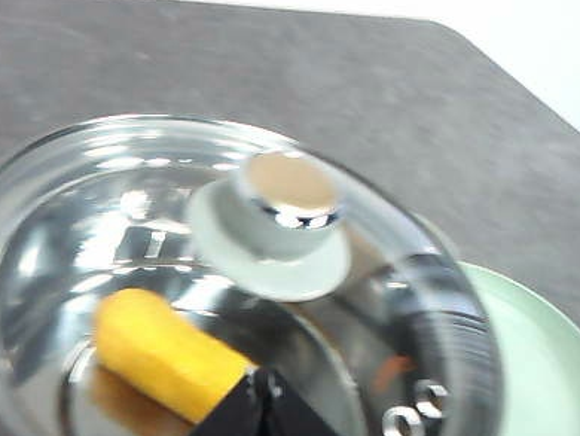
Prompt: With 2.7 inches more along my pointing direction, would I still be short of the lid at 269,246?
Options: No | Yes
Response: Yes

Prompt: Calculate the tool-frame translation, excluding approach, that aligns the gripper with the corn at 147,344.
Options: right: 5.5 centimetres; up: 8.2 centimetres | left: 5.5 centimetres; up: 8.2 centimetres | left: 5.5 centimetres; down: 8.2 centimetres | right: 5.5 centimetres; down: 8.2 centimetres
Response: left: 5.5 centimetres; down: 8.2 centimetres

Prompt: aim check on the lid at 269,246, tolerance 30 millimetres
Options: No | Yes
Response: Yes

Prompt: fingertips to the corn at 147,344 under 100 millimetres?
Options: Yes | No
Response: No

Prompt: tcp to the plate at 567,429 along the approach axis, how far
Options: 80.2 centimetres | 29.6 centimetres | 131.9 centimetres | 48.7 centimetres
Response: 29.6 centimetres

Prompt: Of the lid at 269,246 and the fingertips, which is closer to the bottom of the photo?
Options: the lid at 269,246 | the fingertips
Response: the fingertips

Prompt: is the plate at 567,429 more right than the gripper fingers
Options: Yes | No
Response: Yes

